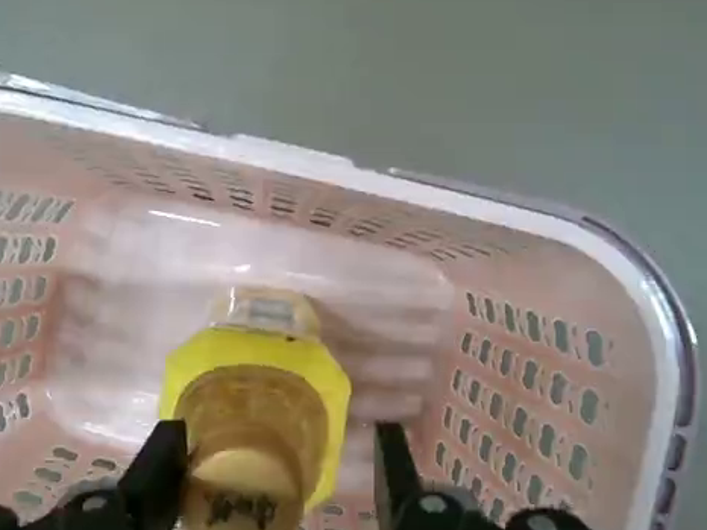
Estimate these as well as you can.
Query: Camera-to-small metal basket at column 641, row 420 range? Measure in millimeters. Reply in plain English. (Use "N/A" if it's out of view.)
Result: N/A
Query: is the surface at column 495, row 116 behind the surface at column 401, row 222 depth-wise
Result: Yes.
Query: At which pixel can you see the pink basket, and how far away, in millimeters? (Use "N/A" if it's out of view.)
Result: column 556, row 340, 254 millimeters
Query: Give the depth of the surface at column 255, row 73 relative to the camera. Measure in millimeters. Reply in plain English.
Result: I'd estimate 346 millimeters.
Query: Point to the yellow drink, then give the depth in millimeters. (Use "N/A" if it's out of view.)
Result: column 258, row 416, 148 millimeters
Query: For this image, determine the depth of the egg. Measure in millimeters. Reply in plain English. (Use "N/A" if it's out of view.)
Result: N/A
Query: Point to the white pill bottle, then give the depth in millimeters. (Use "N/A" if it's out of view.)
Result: N/A
